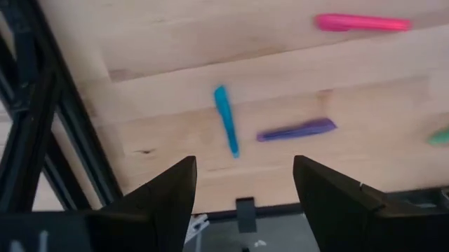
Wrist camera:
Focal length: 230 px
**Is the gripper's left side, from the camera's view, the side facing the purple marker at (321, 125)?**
no

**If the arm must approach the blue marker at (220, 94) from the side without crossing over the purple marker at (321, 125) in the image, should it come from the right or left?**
left

